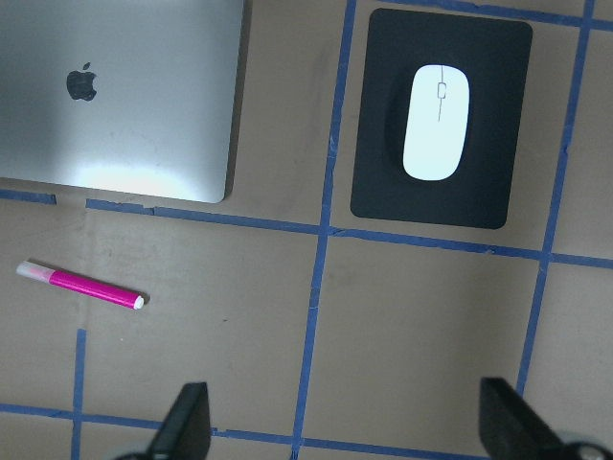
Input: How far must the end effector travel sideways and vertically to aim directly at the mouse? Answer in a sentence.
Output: In the plane normal to the approach direction, the tool must move to align with the mouse by 11.1 centimeters to the right and 12.0 centimeters up.
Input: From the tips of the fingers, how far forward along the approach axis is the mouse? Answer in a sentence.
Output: The approach depth from the fingertips to the mouse is about 29.0 centimeters.
